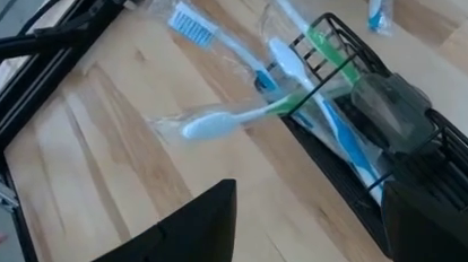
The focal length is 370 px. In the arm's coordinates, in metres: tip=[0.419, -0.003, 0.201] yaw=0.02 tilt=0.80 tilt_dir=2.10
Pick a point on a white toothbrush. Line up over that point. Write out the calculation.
White toothbrush: at (286, 57)
Spot straight below the gripper: (408, 230)
Gap right in the image ≈ -0.051 m
Gap up in the image ≈ 0.108 m
Image right, in the arm's axes = (cos(yaw), sin(yaw)) = (cos(0.02), sin(0.02)) = (1.000, 0.020)
Image up, in the arm's axes = (-sin(yaw), cos(yaw)) = (-0.020, 1.000)
Move = gap right · image right + gap up · image up = -0.051 · (1.000, 0.020) + 0.108 · (-0.020, 1.000) = (-0.053, 0.107) m
Goal = tip + move = (0.419, -0.003) + (-0.053, 0.107) = (0.366, 0.104) m
Distance to move = √((-0.053)² + 0.107²) = 0.119 m
Already lined up (within 0.02 m)? 0.119 ≥ 0.02, so no
